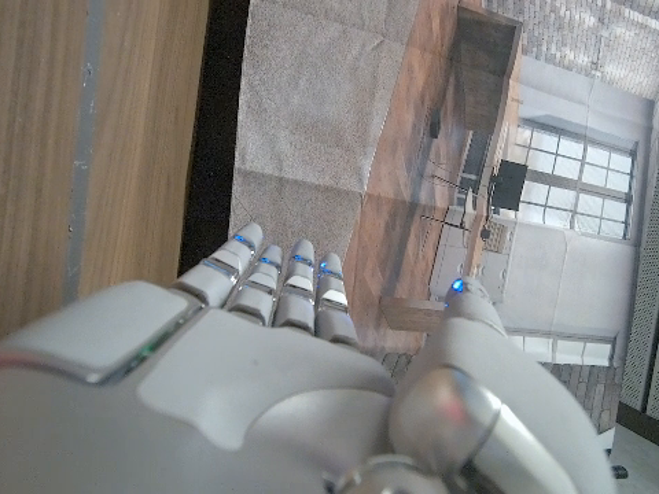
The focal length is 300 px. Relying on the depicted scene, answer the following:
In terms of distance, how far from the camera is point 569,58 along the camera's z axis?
1.682 ft

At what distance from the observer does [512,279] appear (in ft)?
1.728

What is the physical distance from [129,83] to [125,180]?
0.262 feet

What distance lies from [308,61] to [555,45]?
43.2cm

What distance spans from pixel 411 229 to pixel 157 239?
1.185 ft

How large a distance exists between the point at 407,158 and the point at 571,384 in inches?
20.85

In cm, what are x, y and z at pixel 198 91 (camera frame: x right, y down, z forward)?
(-18.9, -21.0, 46.7)

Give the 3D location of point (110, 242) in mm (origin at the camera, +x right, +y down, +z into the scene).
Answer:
(-197, -3, 292)

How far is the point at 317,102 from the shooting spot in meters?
0.459

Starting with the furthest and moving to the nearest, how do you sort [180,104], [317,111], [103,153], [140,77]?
[317,111] > [180,104] > [140,77] > [103,153]

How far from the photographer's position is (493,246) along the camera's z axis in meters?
0.517

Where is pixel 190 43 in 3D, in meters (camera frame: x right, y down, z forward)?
(-0.178, -0.243, 0.415)

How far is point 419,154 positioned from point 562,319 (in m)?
0.407

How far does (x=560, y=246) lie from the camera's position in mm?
537

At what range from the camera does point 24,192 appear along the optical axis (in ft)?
0.636

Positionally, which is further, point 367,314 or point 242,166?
point 367,314

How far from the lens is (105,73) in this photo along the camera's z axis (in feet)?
0.827

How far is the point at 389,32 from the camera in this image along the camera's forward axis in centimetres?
46.6

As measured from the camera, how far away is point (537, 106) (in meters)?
0.510

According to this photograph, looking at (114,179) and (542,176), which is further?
(542,176)

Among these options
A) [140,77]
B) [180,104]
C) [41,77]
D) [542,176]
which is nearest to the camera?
[41,77]

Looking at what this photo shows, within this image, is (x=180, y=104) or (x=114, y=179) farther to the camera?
(x=180, y=104)

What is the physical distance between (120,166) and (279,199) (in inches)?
8.03
